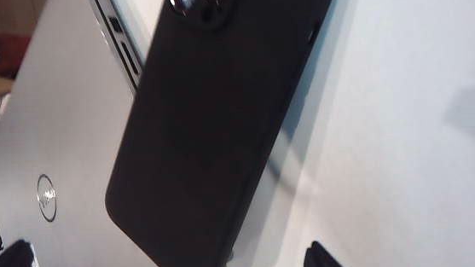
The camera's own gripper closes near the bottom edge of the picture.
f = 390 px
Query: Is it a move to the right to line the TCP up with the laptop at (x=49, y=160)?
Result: No.
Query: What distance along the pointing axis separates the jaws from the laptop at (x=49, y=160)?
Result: 7.1 inches.
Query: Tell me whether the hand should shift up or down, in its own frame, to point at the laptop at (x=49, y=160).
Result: Down.
